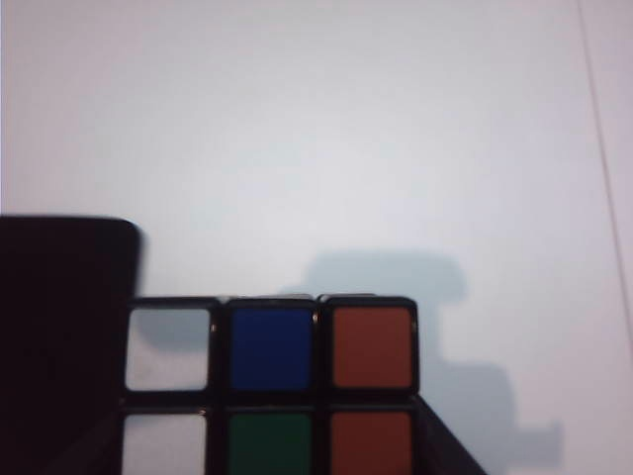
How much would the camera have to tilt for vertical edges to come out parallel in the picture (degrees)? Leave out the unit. 76
